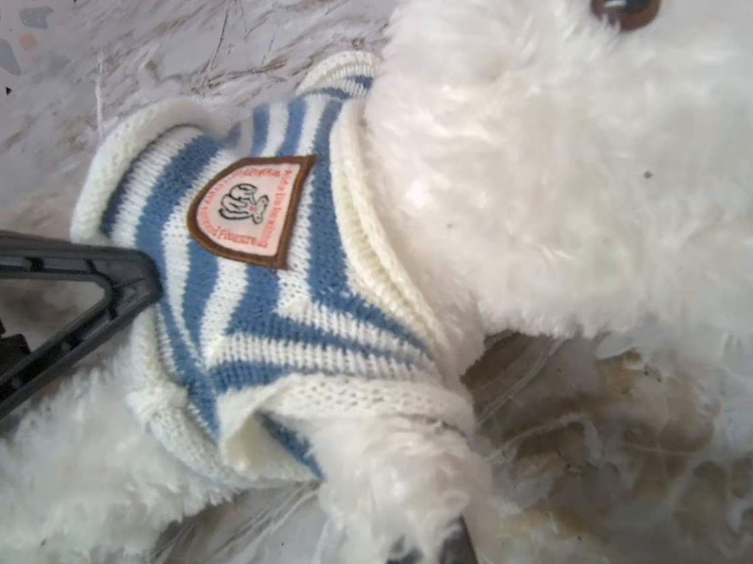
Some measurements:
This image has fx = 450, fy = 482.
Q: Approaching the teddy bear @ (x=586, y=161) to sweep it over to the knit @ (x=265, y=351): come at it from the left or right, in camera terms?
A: Right.
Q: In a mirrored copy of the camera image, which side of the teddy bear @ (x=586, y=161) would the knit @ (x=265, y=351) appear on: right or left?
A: Right.
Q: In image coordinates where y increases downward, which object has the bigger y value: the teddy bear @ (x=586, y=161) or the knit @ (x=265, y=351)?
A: The knit.
